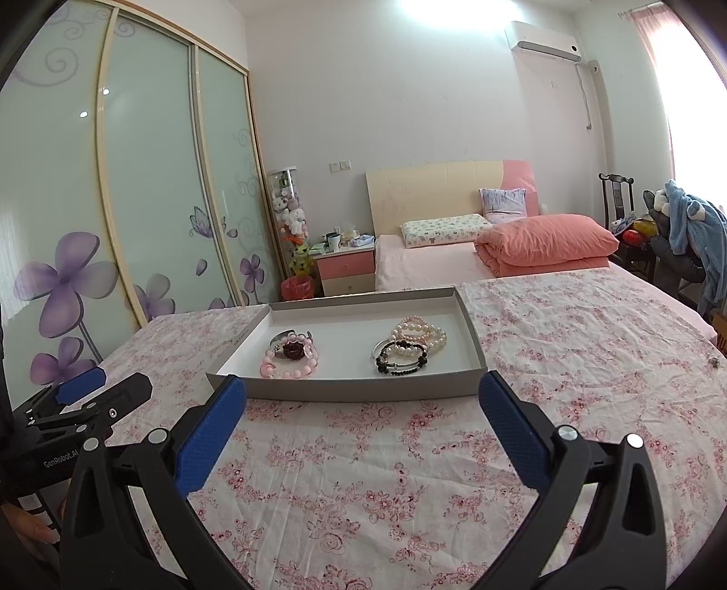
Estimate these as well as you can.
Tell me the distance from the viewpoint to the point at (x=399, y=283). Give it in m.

By my estimate, the point at (x=399, y=283) is 1.38 m from the camera.

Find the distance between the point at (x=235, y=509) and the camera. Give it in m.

From the lens, the point at (x=235, y=509) is about 0.16 m away.

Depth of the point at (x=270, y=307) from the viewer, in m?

The depth of the point at (x=270, y=307) is 0.48 m.

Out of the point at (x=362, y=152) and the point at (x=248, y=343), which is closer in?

When the point at (x=362, y=152) and the point at (x=248, y=343) are compared by distance to the camera, the closer is the point at (x=248, y=343).

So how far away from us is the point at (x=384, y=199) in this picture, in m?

The point at (x=384, y=199) lies at roughly 2.17 m from the camera.

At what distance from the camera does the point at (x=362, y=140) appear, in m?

The estimated depth of the point at (x=362, y=140) from the camera is 2.07 m.

